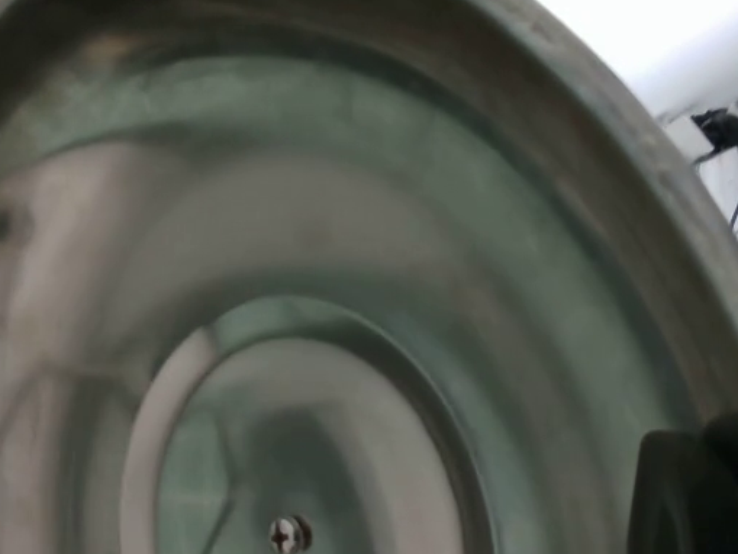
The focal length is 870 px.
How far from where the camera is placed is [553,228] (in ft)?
0.50

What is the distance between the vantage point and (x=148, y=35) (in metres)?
0.17

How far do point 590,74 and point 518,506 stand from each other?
0.10m

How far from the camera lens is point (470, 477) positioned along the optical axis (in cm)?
19.1

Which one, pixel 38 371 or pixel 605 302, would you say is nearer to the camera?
pixel 605 302

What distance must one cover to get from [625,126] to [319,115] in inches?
2.92

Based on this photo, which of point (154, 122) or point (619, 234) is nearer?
point (619, 234)

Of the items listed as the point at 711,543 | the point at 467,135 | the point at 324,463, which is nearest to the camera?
the point at 711,543

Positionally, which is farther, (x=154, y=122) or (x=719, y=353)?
(x=154, y=122)

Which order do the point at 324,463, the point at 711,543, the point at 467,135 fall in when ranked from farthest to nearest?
the point at 324,463
the point at 467,135
the point at 711,543

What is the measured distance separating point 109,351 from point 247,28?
0.307ft

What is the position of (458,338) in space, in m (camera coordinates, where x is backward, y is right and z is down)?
(-0.185, 0.019, 0.013)

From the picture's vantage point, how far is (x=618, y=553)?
15.6cm

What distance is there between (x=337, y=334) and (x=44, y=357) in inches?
2.81

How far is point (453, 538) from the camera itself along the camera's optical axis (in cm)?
19.3

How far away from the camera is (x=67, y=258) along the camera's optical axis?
0.21 meters

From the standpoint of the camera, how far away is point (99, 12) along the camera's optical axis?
0.565 ft

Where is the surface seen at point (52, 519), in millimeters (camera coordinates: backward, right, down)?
(-217, -77, 59)

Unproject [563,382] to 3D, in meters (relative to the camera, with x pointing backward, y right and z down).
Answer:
(-0.166, 0.037, 0.020)

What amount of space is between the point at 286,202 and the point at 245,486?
0.07 meters

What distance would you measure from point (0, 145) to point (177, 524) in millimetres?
98

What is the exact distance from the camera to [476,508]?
0.19 m

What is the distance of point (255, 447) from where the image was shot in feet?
0.70
